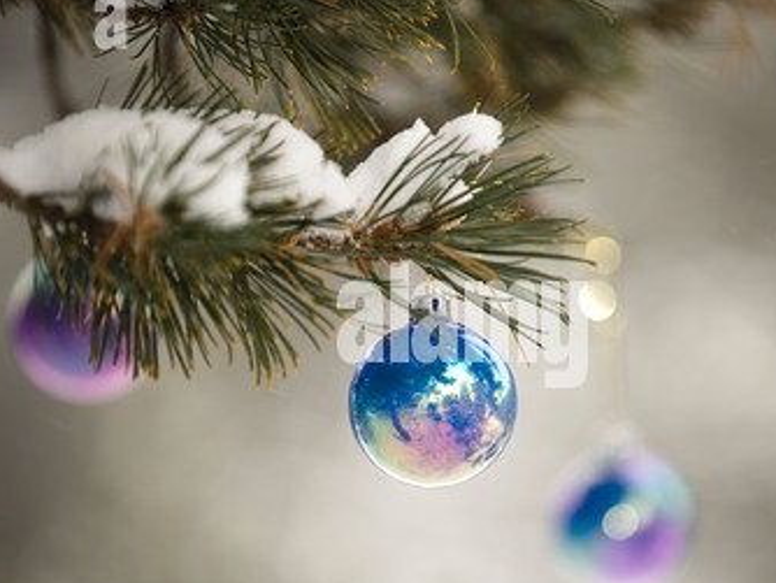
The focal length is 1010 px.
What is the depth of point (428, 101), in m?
0.491
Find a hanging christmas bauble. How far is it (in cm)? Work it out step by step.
Pixel: (433, 402)
Opposite edges: (424, 486), (442, 303)
Span in pixels = sqrt((442 - 424)**2 + (486 - 303)**2) = 184 px
True span ~ 5.9 cm
Distance from the camera = focal length * true span / span in pixels = 1010 * 5.9 / 184 = 32.4 cm
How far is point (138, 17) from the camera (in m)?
0.353
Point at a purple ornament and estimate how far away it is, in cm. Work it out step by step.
Pixel: (59, 347)
Opposite edges: (12, 289), (108, 400)
Span in pixels = sqrt((108 - 12)**2 + (400 - 289)**2) = 147 px
True span ~ 6.5 cm
Distance from the camera = focal length * true span / span in pixels = 1010 * 6.5 / 147 = 44.7 cm
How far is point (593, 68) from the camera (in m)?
0.484
